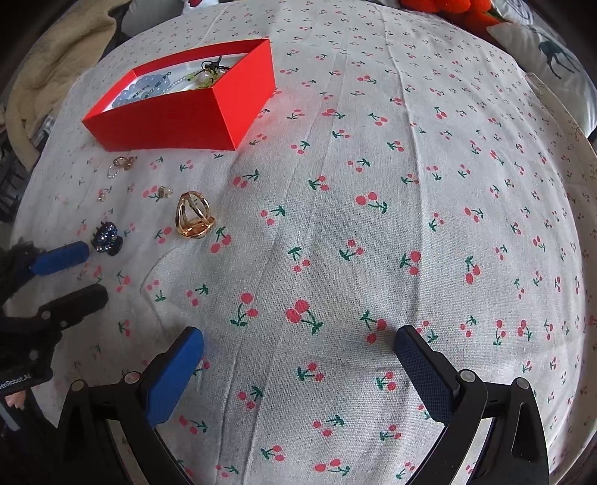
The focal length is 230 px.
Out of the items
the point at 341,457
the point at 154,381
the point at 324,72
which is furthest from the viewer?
the point at 324,72

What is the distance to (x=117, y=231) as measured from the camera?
13.5cm

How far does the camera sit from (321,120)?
0.148 m

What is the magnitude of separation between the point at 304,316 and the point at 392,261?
0.181 feet

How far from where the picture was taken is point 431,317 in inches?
4.20

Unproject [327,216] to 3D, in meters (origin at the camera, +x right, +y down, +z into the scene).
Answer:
(0.015, -0.026, 0.126)

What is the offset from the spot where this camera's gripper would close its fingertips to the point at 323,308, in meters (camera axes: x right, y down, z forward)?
(0.011, -0.014, -0.019)

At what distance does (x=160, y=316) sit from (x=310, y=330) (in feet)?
0.274

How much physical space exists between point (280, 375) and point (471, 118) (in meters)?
0.277

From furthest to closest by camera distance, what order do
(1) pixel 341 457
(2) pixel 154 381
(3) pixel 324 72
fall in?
1. (3) pixel 324 72
2. (1) pixel 341 457
3. (2) pixel 154 381

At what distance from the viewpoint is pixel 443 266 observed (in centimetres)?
11.5

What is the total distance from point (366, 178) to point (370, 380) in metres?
0.114

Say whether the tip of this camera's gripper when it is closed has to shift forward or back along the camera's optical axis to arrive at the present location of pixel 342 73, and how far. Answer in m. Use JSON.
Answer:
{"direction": "forward", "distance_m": 0.038}

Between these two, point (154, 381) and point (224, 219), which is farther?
point (224, 219)

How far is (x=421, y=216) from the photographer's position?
0.400 feet

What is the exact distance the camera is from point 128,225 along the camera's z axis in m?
0.135

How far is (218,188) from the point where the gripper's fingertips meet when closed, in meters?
0.101

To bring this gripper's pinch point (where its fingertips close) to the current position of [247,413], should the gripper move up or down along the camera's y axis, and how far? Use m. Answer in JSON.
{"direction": "down", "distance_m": 0.036}

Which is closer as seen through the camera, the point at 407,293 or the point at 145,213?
the point at 407,293

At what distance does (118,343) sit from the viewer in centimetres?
10.5

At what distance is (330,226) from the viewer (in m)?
0.124

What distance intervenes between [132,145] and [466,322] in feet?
0.969

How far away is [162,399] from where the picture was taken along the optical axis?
2.45 inches

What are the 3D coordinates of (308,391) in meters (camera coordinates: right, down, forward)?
(0.004, 0.060, 0.096)

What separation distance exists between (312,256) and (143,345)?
0.111 m

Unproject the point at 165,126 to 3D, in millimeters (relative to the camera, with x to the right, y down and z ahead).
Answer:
(-99, -101, 127)

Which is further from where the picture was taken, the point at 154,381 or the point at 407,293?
the point at 407,293
